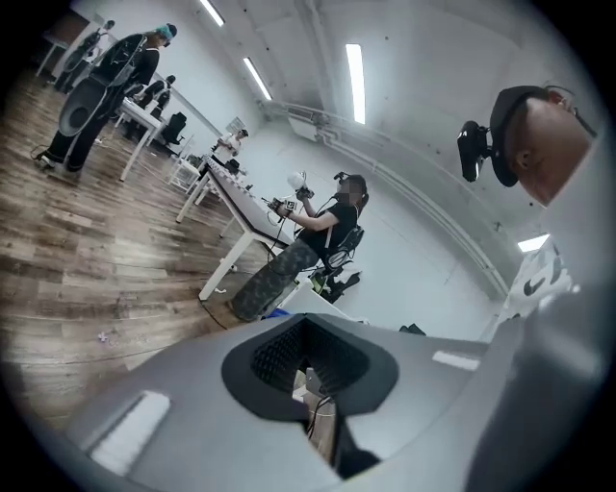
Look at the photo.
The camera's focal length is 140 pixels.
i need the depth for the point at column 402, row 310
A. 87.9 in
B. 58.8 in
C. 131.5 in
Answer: A
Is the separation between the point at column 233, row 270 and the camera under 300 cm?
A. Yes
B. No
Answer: A
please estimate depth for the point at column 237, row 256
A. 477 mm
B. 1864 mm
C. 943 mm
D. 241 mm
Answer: C
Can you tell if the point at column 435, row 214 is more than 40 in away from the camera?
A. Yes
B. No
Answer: A
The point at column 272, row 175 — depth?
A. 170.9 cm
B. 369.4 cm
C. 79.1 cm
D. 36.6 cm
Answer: B
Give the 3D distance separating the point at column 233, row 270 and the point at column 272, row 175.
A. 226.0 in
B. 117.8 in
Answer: B
